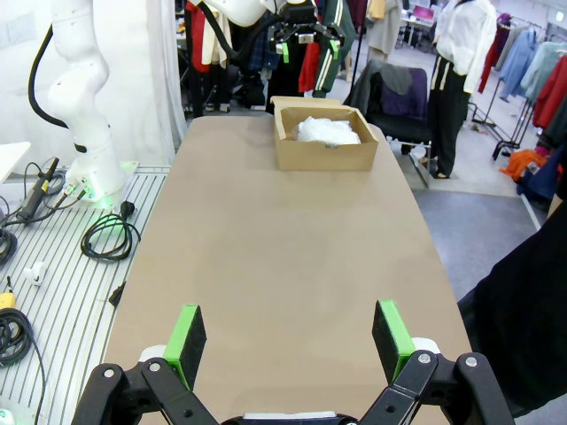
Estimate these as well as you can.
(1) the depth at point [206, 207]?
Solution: 67.0 cm.
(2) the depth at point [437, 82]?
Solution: 208.3 cm.
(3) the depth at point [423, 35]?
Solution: 452.4 cm.
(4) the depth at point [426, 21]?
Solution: 397.0 cm.
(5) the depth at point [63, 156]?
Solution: 151.9 cm.
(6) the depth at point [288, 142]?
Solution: 72.5 cm.
